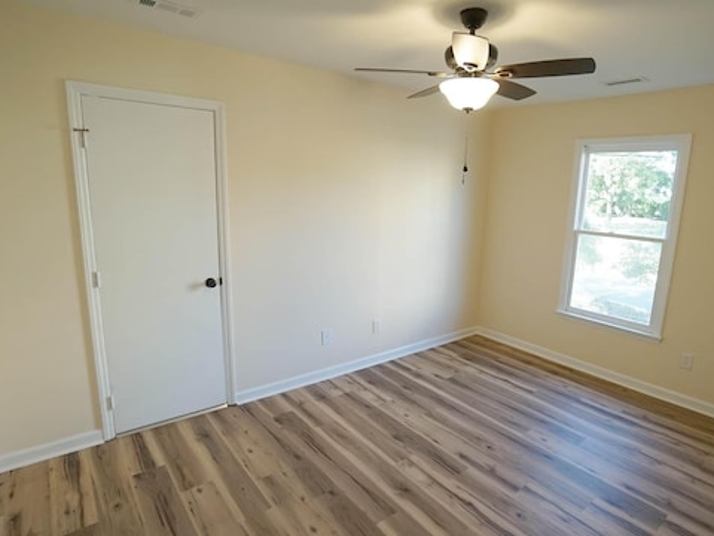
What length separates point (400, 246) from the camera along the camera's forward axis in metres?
4.10

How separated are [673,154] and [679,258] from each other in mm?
825

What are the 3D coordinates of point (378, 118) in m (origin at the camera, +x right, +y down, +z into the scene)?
(0.19, -1.27, 3.68)

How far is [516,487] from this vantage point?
2406mm

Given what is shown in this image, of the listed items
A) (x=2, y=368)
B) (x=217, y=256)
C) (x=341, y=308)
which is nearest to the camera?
(x=2, y=368)

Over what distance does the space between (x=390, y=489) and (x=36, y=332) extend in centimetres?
219

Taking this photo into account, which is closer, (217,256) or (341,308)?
(217,256)

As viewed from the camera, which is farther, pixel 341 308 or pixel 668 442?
pixel 341 308

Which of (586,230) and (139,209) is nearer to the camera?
(139,209)

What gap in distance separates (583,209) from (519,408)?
1.95 m

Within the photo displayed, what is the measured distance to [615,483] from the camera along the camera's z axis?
95.5 inches

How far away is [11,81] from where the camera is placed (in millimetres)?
2372

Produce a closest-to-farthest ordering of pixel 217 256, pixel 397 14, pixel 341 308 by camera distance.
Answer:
1. pixel 397 14
2. pixel 217 256
3. pixel 341 308

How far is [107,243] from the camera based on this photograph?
2.73 metres

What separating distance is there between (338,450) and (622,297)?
2.79 metres

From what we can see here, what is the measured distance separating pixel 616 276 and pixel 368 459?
2719 mm

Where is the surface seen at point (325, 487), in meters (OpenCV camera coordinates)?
(-0.17, 1.23, 2.46)

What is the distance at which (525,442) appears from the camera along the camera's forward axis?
2.83 meters

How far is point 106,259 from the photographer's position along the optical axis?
2.74 meters

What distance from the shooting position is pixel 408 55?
277 cm

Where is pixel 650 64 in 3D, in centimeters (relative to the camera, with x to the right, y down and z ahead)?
(187, -129, 259)

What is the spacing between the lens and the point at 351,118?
353 cm

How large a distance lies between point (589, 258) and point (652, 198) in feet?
2.40
